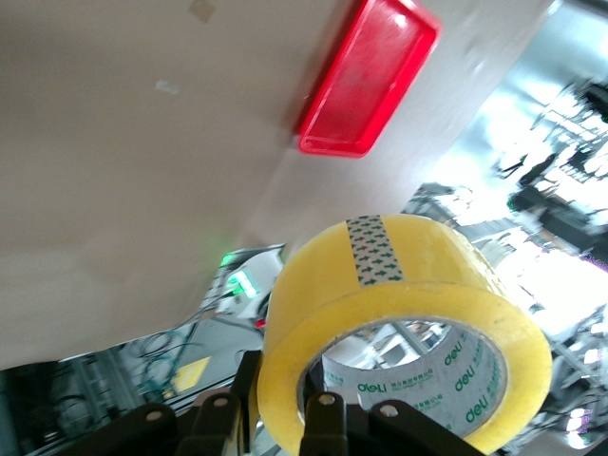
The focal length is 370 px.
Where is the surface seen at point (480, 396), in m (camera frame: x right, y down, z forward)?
(0.070, 0.067, 0.148)

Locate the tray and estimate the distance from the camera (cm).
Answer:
(369, 81), 78.4 cm

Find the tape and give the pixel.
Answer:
(408, 332)

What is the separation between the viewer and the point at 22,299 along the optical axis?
23.91 inches

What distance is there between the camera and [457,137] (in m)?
1.325

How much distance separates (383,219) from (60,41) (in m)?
0.451

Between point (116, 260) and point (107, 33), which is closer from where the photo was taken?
point (107, 33)

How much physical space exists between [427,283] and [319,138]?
73.6 cm

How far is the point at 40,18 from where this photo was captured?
383mm

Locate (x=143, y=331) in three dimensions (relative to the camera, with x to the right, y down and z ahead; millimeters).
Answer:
(-403, 245, 905)

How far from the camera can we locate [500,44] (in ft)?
3.454

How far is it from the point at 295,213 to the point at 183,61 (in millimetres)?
525

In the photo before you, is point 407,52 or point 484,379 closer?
point 484,379

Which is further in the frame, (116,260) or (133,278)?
(133,278)

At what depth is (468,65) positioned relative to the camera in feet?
3.346

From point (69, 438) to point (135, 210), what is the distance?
1019 mm

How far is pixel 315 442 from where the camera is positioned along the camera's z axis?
0.090m

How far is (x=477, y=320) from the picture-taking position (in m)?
0.118

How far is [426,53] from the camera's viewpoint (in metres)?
0.788
